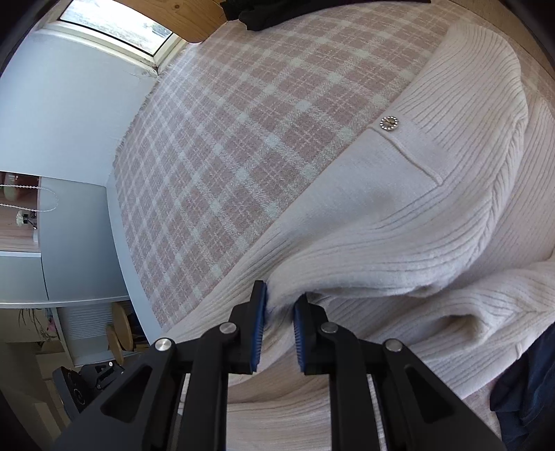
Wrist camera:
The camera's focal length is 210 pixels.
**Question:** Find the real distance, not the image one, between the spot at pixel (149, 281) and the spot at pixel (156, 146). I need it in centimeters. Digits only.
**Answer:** 22.7

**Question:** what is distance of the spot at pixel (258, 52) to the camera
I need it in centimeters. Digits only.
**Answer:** 21.4

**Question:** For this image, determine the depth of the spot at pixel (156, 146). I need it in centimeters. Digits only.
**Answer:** 30.8

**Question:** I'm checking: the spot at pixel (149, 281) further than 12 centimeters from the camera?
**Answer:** Yes.

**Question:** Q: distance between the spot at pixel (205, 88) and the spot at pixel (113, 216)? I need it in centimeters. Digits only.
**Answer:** 34.6

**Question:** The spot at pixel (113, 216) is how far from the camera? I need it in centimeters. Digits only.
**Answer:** 38.3

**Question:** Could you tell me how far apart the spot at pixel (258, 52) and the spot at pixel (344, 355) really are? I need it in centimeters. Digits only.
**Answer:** 32.9

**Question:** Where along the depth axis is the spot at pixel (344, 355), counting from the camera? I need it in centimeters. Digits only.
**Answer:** 6.5

